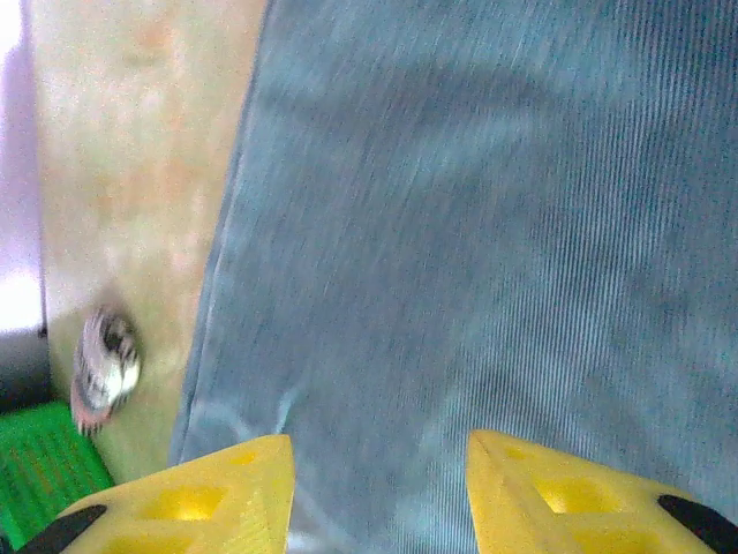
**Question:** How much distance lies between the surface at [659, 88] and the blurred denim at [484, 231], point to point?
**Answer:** In the real scene, the surface at [659, 88] and the blurred denim at [484, 231] are separated by 0.049 metres, point to point.

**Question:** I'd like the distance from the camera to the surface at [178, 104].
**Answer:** The surface at [178, 104] appears at a camera distance of 0.195 metres.

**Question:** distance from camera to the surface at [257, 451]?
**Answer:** The z-distance from the camera to the surface at [257, 451] is 0.081 metres.

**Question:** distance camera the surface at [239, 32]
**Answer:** The depth at the surface at [239, 32] is 0.157 metres.

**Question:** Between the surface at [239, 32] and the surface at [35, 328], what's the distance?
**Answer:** The distance separating the surface at [239, 32] and the surface at [35, 328] is roughly 0.507 metres.

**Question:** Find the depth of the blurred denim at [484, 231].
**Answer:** In camera coordinates, the blurred denim at [484, 231] has a depth of 0.120 metres.

